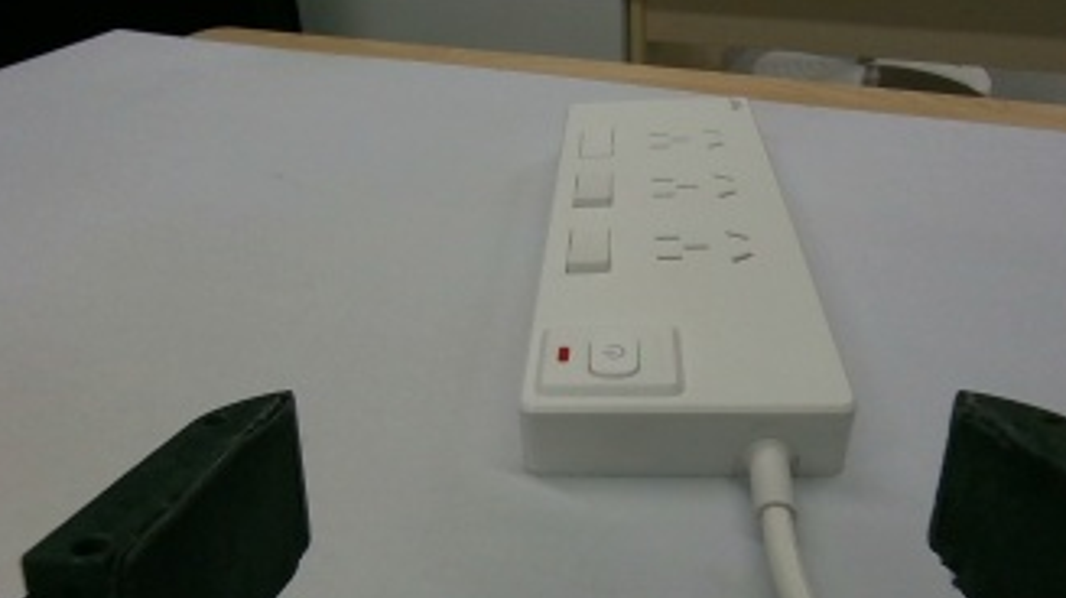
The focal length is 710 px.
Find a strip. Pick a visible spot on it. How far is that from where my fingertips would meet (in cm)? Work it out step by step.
Where the fingertips would meet: at (610, 414), depth ≈ 11.2 cm
Strip: at (684, 284), depth ≈ 21.8 cm
Ahead = object depth - fingertip depth = 21.8 - 11.2 = 10.6 cm
Right of the fingertips ≈ 3.1 cm
Down from the fingertips ≈ -3.4 cm
Straight-line distance = sqrt(ahead^2 + right^2 + down^2) = sqrt(10.6^2 + 3.1^2 + (-3.4)^2) = 11.6 cm
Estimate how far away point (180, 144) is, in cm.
40.6
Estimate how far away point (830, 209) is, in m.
0.295
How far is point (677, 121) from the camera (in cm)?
31.5
